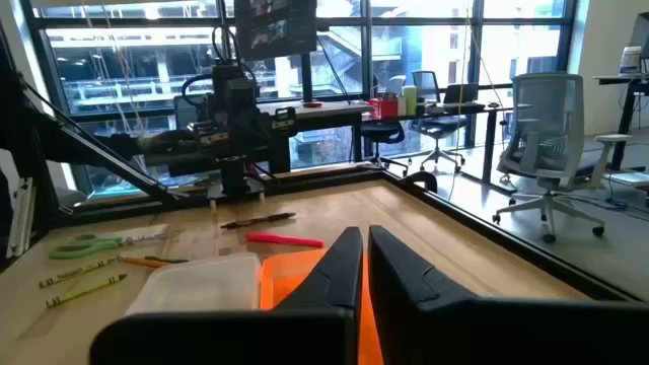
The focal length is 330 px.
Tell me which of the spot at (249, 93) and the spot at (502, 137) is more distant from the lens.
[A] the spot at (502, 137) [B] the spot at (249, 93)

[A] the spot at (502, 137)

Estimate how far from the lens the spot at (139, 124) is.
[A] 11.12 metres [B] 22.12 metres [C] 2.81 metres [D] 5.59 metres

[C] 2.81 metres

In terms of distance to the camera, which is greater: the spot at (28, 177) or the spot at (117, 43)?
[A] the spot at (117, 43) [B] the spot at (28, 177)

[A] the spot at (117, 43)

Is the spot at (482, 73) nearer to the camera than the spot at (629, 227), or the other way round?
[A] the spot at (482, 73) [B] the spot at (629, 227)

[B] the spot at (629, 227)

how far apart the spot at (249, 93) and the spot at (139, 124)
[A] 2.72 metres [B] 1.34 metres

[A] 2.72 metres

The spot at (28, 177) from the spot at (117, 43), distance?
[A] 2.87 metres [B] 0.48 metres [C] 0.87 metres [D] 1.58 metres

[A] 2.87 metres

